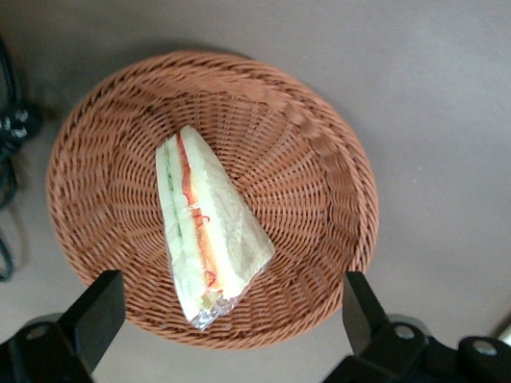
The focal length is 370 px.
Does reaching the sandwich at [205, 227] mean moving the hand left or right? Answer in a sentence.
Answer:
To bring the tool in line with the sandwich at [205, 227], nudge it left.
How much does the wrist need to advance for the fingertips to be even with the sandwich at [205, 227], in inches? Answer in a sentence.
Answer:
Along the tool axis, the sandwich at [205, 227] sits beyond the tool tip by 4.6 inches.
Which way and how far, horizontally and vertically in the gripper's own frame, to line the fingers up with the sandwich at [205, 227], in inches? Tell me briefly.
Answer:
You'd move 1.2 inches to the left and 0.8 inches down.
